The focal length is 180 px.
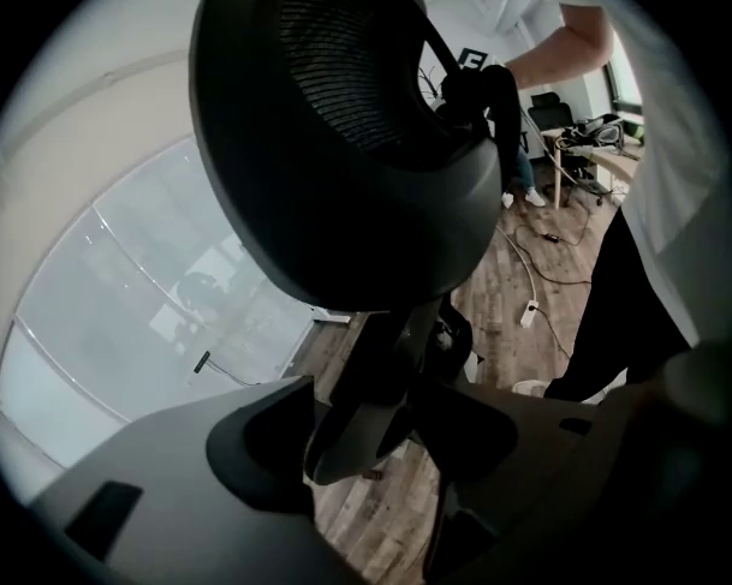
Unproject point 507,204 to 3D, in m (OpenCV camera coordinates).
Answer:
(1.569, -0.978, 1.593)

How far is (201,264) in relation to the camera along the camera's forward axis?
1211mm

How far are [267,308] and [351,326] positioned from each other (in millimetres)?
851

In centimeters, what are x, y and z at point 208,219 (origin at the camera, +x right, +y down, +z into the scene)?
(-138.8, -65.1, 124.0)

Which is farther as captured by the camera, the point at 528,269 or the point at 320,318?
the point at 320,318

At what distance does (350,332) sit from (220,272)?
1296mm

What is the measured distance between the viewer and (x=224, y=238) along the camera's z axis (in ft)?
4.459

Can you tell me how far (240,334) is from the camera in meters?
1.438

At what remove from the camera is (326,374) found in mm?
1455

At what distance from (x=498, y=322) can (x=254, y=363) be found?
6.663 ft

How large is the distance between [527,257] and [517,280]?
0.876 feet

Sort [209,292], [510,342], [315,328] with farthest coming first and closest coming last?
[315,328]
[209,292]
[510,342]

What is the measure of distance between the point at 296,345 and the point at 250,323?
1.811 feet

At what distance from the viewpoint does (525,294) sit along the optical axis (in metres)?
0.986

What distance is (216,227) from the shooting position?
4.279 feet

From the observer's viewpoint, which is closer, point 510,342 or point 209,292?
point 510,342

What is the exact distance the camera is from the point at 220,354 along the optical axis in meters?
1.274

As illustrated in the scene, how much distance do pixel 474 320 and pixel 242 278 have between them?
1.934 m

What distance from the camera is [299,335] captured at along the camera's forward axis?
1.903 metres

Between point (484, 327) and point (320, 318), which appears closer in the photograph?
point (484, 327)

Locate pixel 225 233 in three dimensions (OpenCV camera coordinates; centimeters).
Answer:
(-127.8, -53.9, 136.8)

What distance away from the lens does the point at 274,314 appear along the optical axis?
5.620ft

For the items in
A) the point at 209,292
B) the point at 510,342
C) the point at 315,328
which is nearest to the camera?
the point at 510,342
